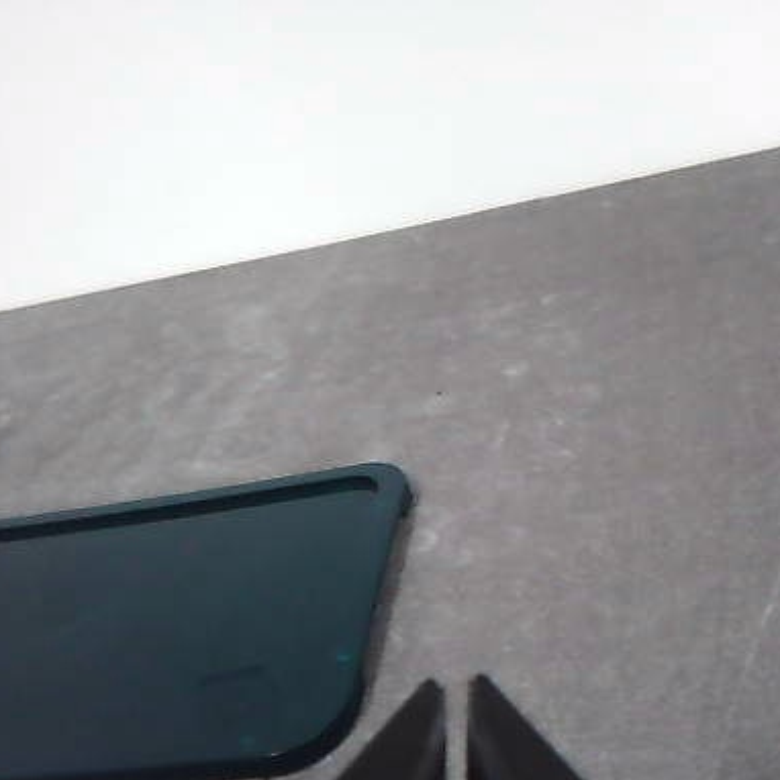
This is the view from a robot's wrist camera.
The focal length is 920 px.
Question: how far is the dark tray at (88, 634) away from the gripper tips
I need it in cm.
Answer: 27.9 cm

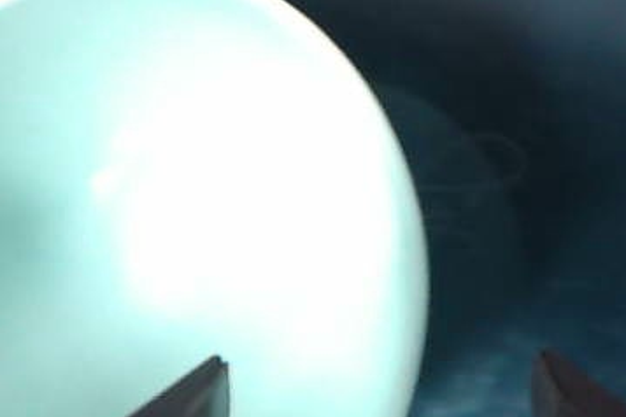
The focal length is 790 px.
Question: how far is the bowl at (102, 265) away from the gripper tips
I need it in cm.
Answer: 10.0 cm

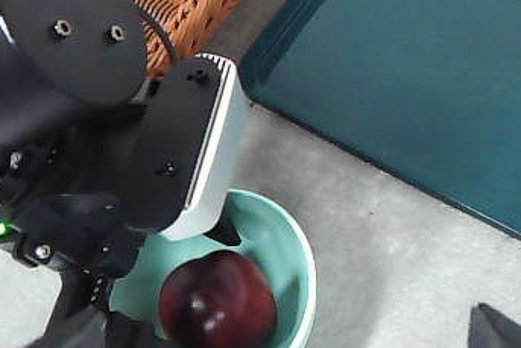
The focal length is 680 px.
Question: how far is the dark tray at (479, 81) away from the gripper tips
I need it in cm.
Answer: 34.5 cm

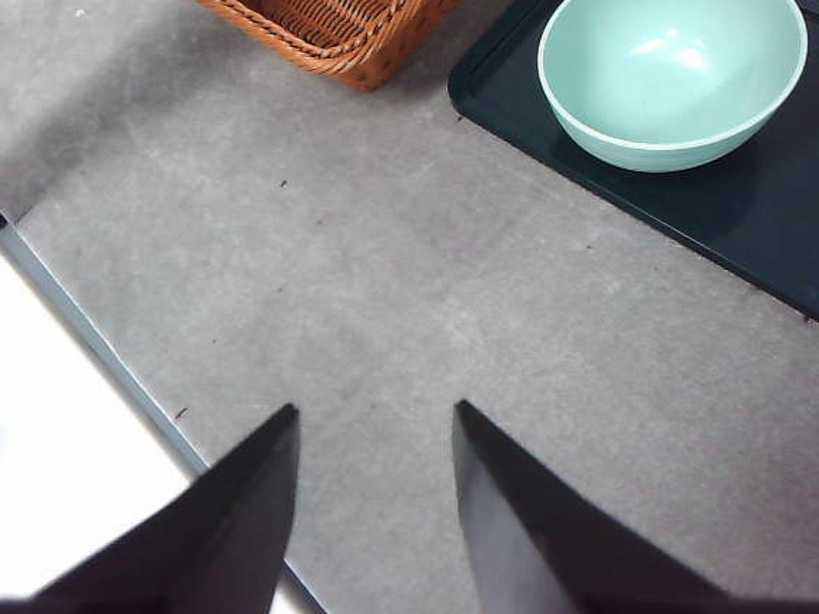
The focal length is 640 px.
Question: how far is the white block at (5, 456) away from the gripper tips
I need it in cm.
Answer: 37.0 cm

